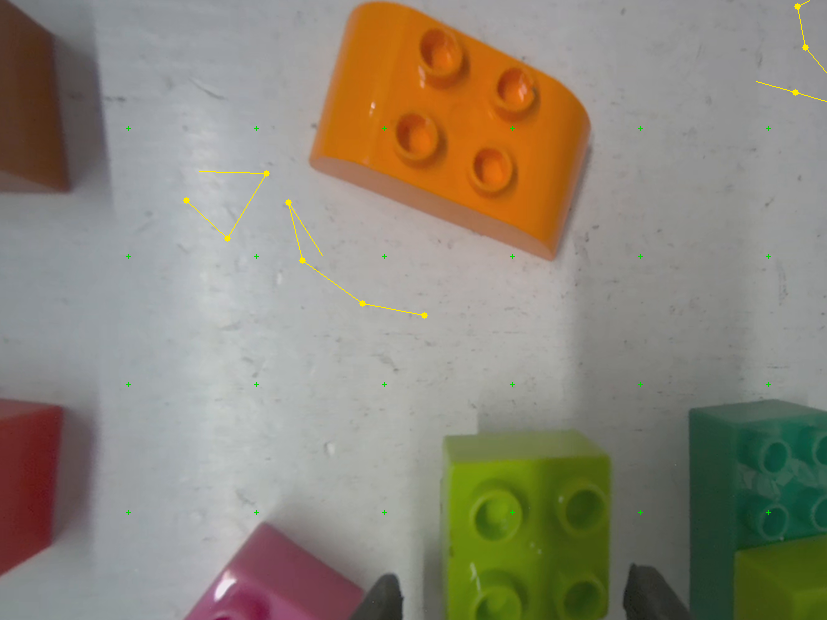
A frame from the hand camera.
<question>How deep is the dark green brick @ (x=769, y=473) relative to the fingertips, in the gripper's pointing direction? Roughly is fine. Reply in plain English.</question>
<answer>Approx. 22mm.</answer>
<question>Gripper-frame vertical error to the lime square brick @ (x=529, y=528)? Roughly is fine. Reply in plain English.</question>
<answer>Target offset 18mm up.</answer>
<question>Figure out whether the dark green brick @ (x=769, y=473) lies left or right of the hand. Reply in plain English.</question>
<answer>Right, no doubt.</answer>
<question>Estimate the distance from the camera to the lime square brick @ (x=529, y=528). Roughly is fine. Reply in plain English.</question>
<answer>Estimated at 86mm.</answer>
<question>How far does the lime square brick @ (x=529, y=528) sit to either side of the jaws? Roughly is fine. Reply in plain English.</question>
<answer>Best guess: 6mm to the right.</answer>
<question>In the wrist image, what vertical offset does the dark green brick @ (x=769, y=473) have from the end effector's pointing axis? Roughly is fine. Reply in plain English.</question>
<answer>You need 12mm up.</answer>
